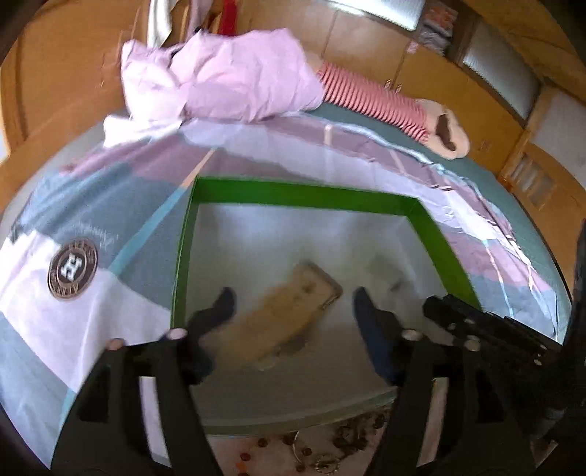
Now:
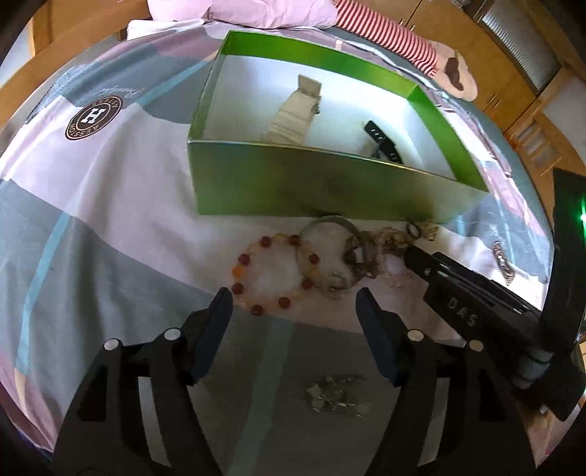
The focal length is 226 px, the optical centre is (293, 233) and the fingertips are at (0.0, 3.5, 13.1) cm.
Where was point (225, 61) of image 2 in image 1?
[198, 212]
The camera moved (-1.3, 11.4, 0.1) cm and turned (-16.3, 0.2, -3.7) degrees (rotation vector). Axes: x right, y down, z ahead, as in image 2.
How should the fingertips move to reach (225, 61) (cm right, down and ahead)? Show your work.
In image 1: (198, 212)
Lens distortion: too large to triangulate
Estimated depth ~ 19.7 cm
Right of the camera ~ -7.9 cm
Down from the camera ~ -20.0 cm
From the fingertips = (right, down, depth) - fingertips = (-7.9, -20.0, 19.7) - (0.0, 3.5, 13.1) = (-7.9, -23.5, 6.6) cm
Between the fingers? no
